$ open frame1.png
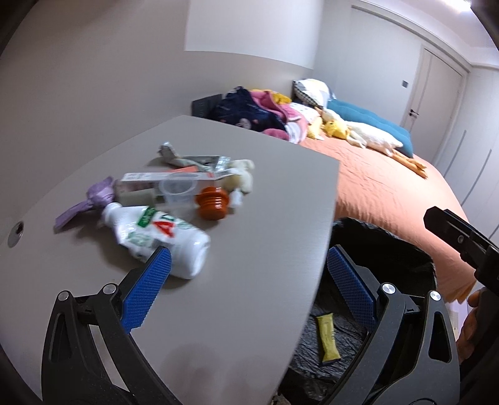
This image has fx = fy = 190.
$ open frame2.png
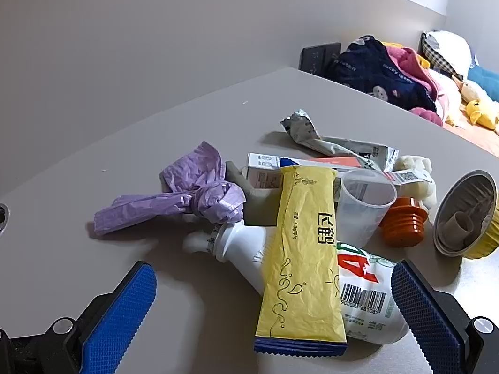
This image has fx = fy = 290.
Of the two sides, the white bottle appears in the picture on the right.
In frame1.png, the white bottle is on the left.
